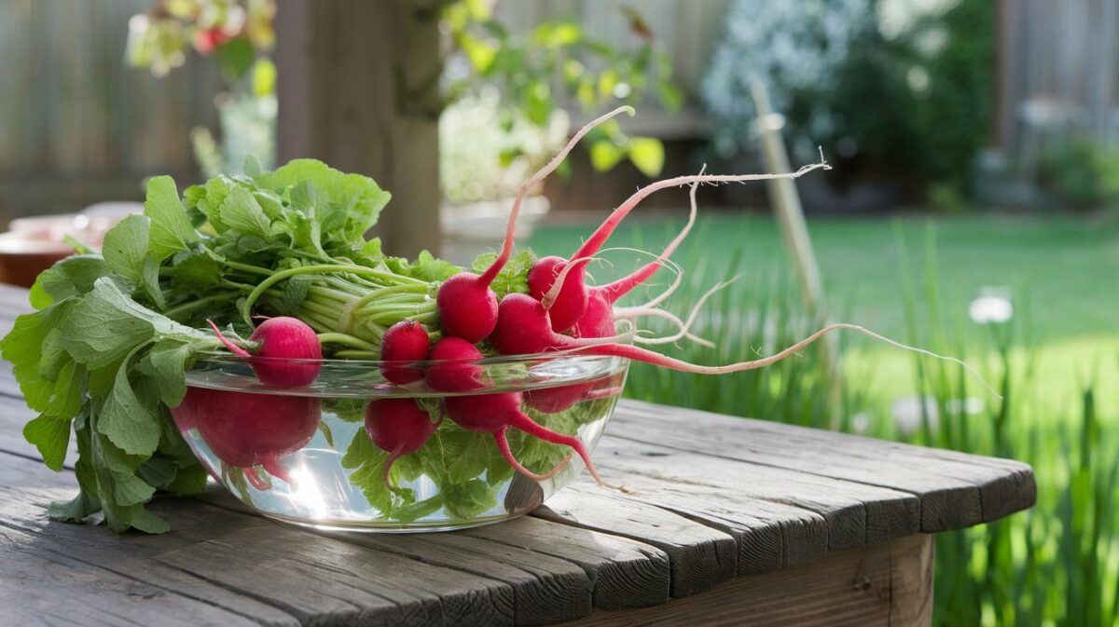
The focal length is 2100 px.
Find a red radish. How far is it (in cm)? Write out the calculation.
Pixel: (539, 339)
Edges: (494, 330), (973, 370)
Apparent size = sqrt((973 - 494)**2 + (370 - 330)**2) = 481 px
Physical size ~ 21.7 cm
Distance from the camera = focal length * physical size / apparent size = 2100 * 21.7 / 481 = 94.7 cm
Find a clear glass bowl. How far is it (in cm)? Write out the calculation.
Pixel: (349, 468)
Edges: (191, 447), (600, 434)
Apparent size = sqrt((600 - 191)**2 + (447 - 434)**2) = 409 px
Physical size ~ 18.5 cm
Distance from the camera = focal length * physical size / apparent size = 2100 * 18.5 / 409 = 95.0 cm
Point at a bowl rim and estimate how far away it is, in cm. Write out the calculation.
Pixel: (420, 364)
Edges: (195, 361), (628, 358)
Apparent size = sqrt((628 - 195)**2 + (361 - 358)**2) = 433 px
Physical size ~ 19.4 cm
Distance from the camera = focal length * physical size / apparent size = 2100 * 19.4 / 433 = 94.1 cm
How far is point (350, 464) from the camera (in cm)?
93.0
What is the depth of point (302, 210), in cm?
101.2
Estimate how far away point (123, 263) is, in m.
0.985
